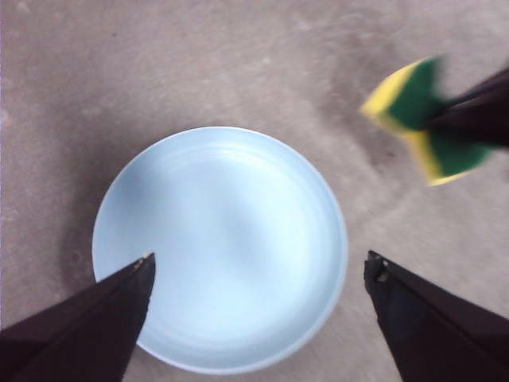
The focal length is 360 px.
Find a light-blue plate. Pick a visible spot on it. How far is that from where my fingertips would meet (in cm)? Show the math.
Where the fingertips would meet: pixel (260, 264), depth ≈ 13.3 cm
Light-blue plate: pixel (239, 219), depth ≈ 31.6 cm
Ahead = object depth − fingertip depth = 31.6 − 13.3 = 18.3 cm
Right of the fingertips ≈ -1.8 cm
Down from the fingertips ≈ -0.3 cm
Total distance = √(ahead² + right² + down²) = √(18.3² + (-1.8)² + (-0.3)²) = 18.4 cm
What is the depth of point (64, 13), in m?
0.359
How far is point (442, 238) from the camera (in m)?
0.358
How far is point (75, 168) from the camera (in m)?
0.307
